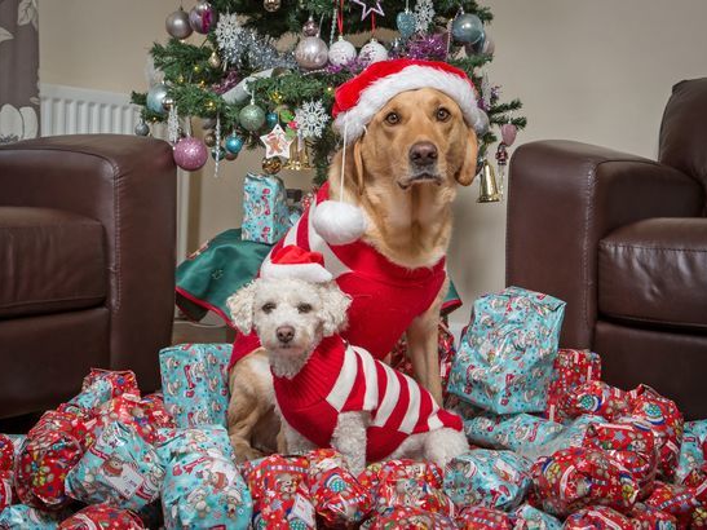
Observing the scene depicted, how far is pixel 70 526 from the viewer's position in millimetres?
1090

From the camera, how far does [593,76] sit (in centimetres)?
308

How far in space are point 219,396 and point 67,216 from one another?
56 centimetres

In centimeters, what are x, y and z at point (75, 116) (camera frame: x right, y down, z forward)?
(-114, -61, 317)

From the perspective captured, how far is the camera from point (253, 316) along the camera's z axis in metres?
1.48

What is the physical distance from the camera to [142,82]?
3.52 meters

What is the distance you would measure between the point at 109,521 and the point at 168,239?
101cm

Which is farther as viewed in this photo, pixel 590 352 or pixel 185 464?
pixel 590 352

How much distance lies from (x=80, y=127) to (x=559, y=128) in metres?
1.97

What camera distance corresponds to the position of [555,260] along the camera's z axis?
2018mm

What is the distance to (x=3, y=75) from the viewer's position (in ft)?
9.06

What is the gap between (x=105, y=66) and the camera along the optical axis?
11.1ft

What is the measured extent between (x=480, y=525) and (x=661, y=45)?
2348mm

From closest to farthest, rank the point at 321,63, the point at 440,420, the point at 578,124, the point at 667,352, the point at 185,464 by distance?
the point at 185,464 < the point at 440,420 < the point at 667,352 < the point at 321,63 < the point at 578,124

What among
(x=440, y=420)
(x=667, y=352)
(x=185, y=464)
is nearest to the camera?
(x=185, y=464)

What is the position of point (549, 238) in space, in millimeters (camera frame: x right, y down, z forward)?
(516, -70, 2034)

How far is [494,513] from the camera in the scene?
1.23 meters

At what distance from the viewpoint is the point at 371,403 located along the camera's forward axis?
1456 mm

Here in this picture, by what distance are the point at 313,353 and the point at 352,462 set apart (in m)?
0.21

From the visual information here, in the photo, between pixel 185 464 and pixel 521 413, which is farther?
pixel 521 413

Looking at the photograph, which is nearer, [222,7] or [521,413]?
[521,413]

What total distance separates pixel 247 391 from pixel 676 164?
64.6 inches

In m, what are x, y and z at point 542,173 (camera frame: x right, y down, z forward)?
(0.50, -0.24, 2.07)
